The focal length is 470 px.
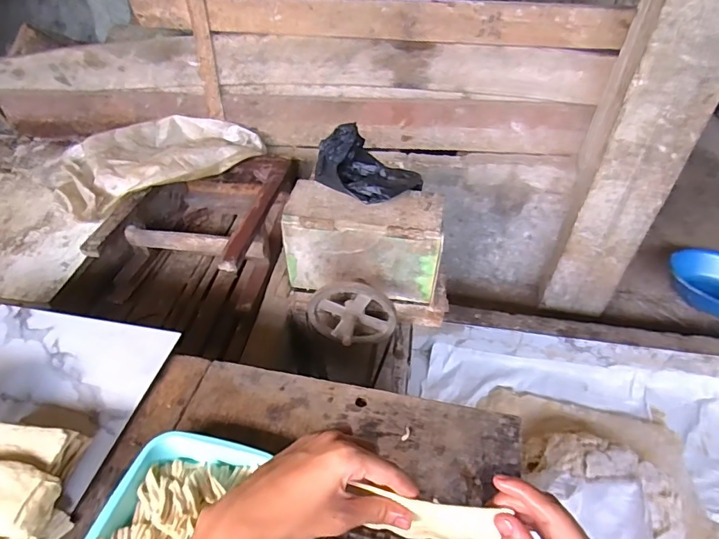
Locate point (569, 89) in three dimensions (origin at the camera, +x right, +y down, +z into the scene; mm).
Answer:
(702, -600, 1587)

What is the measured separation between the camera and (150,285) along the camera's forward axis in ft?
4.837

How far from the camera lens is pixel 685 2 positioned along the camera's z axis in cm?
116.1

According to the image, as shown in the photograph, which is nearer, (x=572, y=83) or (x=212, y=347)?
(x=212, y=347)

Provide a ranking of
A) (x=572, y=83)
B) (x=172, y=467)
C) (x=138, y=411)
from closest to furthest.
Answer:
(x=172, y=467)
(x=138, y=411)
(x=572, y=83)

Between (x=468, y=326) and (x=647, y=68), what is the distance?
0.942 m

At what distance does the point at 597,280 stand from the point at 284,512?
174.4 centimetres

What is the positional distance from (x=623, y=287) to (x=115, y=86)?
226.6 cm

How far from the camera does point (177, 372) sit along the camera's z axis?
2.721 feet

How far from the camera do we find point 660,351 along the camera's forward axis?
164.7cm

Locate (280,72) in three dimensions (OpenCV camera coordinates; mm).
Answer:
(-273, -681, 1643)

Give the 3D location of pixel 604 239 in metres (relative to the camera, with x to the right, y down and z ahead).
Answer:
(0.864, -0.107, 1.677)

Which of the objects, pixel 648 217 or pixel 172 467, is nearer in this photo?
pixel 172 467

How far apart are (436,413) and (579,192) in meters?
1.181

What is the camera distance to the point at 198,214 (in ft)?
5.699

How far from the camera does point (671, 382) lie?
1.675 meters

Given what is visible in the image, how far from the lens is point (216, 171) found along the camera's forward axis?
157.6 cm

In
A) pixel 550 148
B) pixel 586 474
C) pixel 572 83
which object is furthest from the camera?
pixel 550 148

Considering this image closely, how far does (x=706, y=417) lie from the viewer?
1.652 meters

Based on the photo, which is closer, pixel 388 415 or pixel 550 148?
pixel 388 415

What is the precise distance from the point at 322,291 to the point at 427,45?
36.73 inches

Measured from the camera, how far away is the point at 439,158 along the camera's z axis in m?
1.763

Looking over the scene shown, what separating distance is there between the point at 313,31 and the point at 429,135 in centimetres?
53.5
